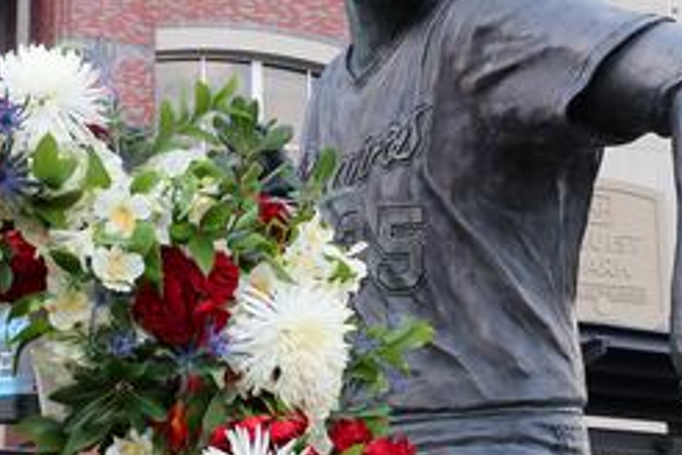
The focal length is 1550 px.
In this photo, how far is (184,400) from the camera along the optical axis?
2303 millimetres

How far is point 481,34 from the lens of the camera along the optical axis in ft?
9.76

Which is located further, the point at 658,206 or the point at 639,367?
the point at 658,206

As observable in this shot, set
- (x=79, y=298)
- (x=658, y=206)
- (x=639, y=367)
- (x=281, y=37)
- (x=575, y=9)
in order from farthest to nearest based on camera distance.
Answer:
(x=658, y=206) → (x=281, y=37) → (x=639, y=367) → (x=575, y=9) → (x=79, y=298)

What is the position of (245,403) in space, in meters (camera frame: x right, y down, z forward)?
(-0.15, 0.27, 2.34)

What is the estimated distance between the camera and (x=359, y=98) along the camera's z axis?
3299 mm

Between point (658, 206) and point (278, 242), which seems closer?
point (278, 242)

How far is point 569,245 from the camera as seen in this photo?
313 centimetres

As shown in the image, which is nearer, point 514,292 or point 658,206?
point 514,292

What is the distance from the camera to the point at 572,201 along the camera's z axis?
3.12 m

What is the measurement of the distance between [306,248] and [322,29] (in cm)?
1865

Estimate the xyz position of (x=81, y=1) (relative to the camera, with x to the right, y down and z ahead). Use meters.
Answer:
(-3.23, -2.82, 19.23)

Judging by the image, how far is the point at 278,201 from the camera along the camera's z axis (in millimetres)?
2507

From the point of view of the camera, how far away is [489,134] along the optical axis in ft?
9.68

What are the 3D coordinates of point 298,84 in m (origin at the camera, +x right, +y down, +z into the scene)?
(-0.58, -1.91, 20.83)

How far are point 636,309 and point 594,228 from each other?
139 centimetres

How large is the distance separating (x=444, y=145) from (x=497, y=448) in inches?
23.2

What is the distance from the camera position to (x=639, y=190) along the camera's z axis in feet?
80.6

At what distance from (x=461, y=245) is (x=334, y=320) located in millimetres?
723

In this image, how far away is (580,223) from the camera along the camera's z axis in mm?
3190

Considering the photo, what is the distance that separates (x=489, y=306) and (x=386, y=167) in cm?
36

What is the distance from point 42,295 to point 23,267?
0.05 m

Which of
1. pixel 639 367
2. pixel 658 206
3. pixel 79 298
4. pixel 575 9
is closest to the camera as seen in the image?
pixel 79 298
